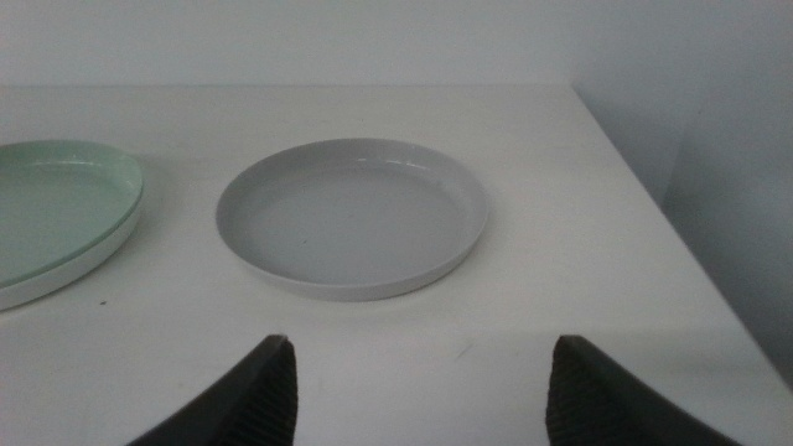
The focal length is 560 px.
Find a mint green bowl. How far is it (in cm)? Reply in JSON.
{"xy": [56, 217], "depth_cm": 41.1}
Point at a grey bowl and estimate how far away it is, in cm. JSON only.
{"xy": [351, 216], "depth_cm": 41.0}
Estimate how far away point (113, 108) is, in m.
0.564
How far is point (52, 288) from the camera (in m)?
0.343
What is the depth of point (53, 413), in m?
0.278
